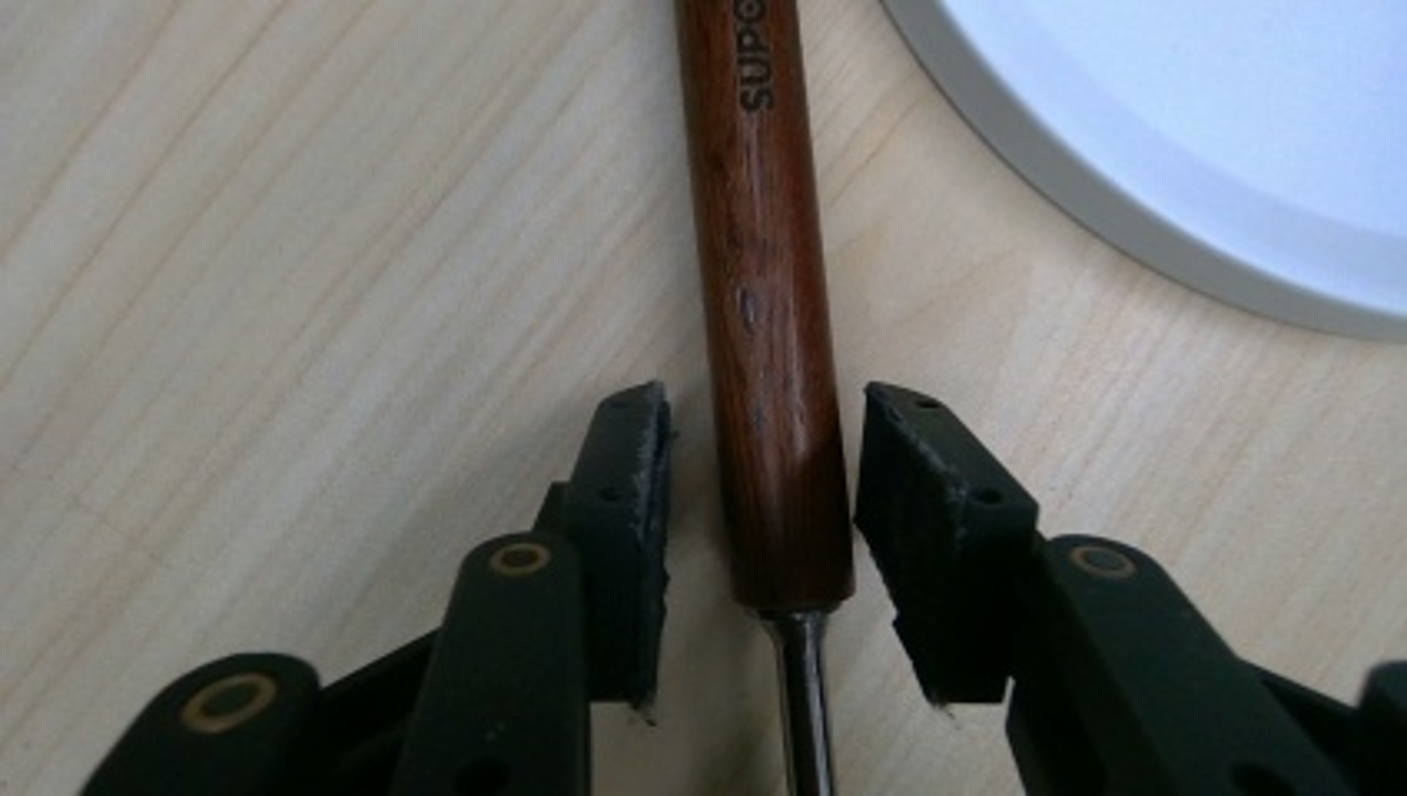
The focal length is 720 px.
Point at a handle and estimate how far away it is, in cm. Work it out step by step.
Location: (741, 34)
Endpoints: (703, 309), (826, 296)
Size in pixels = √((826 − 703)² + (309 − 296)²) = 124 px
Actual size ≈ 1.8 cm
Distance from the camera = focal length × actual size / size in pixels = 720 × 1.8 / 124 = 10.5 cm
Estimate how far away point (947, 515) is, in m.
0.07
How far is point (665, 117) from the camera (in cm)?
11.8
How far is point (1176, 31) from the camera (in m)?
0.11
